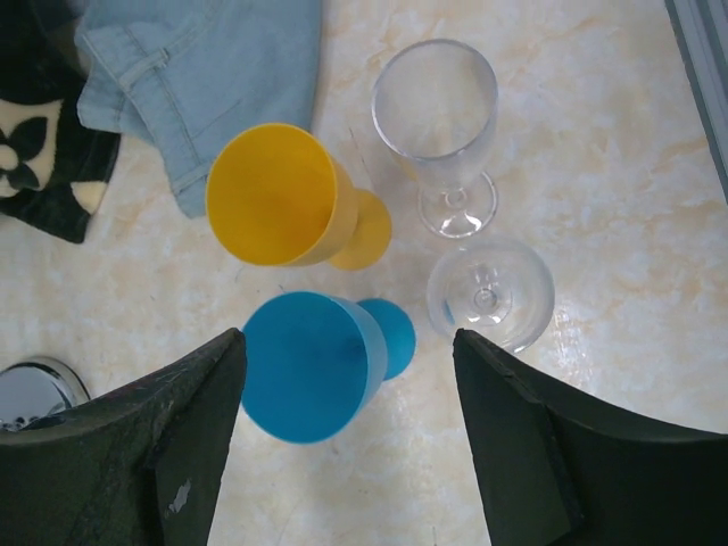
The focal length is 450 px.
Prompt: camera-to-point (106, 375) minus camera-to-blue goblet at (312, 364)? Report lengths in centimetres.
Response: Roughly 16 centimeters farther from the camera.

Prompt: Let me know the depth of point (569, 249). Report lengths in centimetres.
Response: Somewhere near 37 centimeters.

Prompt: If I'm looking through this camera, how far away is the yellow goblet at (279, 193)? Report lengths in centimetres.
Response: The yellow goblet at (279, 193) sits about 32 centimeters away.

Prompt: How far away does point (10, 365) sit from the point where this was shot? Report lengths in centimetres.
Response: 51 centimeters from the camera.

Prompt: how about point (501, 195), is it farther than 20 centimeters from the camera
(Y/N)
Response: Y.

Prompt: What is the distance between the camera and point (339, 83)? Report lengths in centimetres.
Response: Somewhere near 42 centimeters.

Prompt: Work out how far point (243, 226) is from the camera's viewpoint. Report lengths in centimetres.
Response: Roughly 29 centimeters from the viewpoint.

